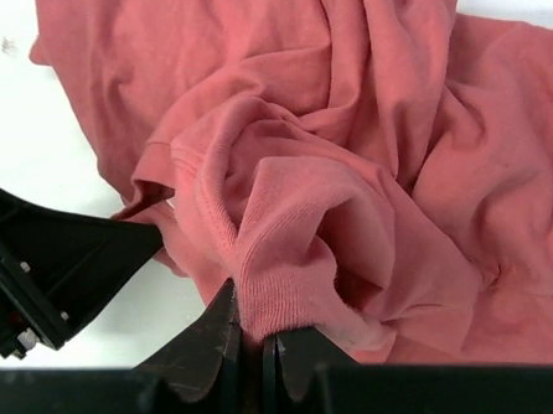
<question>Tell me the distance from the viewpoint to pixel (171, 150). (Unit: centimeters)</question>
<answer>The camera is 23.0 cm from pixel (171, 150).</answer>
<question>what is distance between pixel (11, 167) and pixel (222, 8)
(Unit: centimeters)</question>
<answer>That's roughly 23.5 cm.</answer>
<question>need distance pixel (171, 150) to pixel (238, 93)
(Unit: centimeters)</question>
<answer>approx 4.5 cm</answer>
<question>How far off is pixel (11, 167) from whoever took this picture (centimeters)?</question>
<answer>Around 37.9 cm.</answer>
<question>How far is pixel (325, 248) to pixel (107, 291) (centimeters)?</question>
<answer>It's about 14.4 cm.</answer>
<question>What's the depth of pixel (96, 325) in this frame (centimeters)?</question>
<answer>It's about 33.7 cm away.</answer>
